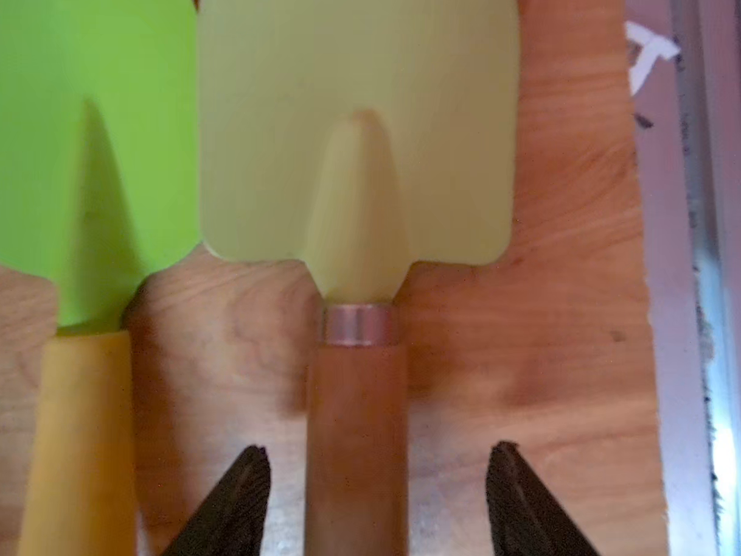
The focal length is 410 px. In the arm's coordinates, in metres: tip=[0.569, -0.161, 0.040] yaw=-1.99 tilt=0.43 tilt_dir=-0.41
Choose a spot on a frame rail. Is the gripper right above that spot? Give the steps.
Frame rail: pixel (718, 259)
Going straight down, the gripper lands at: (381, 468)
Error right in the image ≈ 0.117 m
Error up in the image ≈ 0.042 m
Image right, in the arm's axes = (cos(yaw), sin(yaw)) = (cos(-1.99), sin(-1.99)) = (-0.407, -0.913)
Image up, in the arm's axes = (-sin(yaw), cos(yaw)) = (0.913, -0.407)
Move = error right * image right + error up * image up = 0.117 * (-0.407, -0.913) + 0.042 * (0.913, -0.407) = (-0.009, -0.124) m
New position = tip + move = (0.569, -0.161) + (-0.009, -0.124) = (0.560, -0.285) m
Distance to move = sqrt((-0.009)^2 + (-0.124)^2) = 0.124 m
Lined up (within 0.02 m)? 0.124 >= 0.02, so no
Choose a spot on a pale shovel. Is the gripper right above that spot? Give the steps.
Pale shovel: pixel (358, 131)
Going straight down, the gripper lands at: (381, 468)
Error right in the image ≈ -0.006 m
Error up in the image ≈ 0.073 m
Image right, in the arm's axes = (cos(yaw), sin(yaw)) = (cos(-1.99), sin(-1.99)) = (-0.407, -0.913)
Image up, in the arm's axes = (-sin(yaw), cos(yaw)) = (0.913, -0.407)
Move = error right * image right + error up * image up = -0.006 * (-0.407, -0.913) + 0.073 * (0.913, -0.407) = (0.069, -0.024) m
New position = tip + move = (0.569, -0.161) + (0.069, -0.024) = (0.638, -0.185) m
Distance to move = sqrt(0.069^2 + (-0.024)^2) = 0.073 m
Lined up (within 0.02 m)? 0.073 >= 0.02, so no
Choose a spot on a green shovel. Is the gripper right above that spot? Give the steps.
Green shovel: pixel (41, 100)
Going straight down, the gripper lands at: (381, 468)
Error right in the image ≈ -0.079 m
Error up in the image ≈ 0.079 m
Image right, in the arm's axes = (cos(yaw), sin(yaw)) = (cos(-1.99), sin(-1.99)) = (-0.407, -0.913)
Image up, in the arm's axes = (-sin(yaw), cos(yaw)) = (0.913, -0.407)
Move = error right * image right + error up * image up = -0.079 * (-0.407, -0.913) + 0.079 * (0.913, -0.407) = (0.104, 0.040) m
New position = tip + move = (0.569, -0.161) + (0.104, 0.040) = (0.673, -0.121) m
Distance to move = sqrt(0.104^2 + 0.040^2) = 0.111 m
Lined up (within 0.02 m)? 0.111 >= 0.02, so no
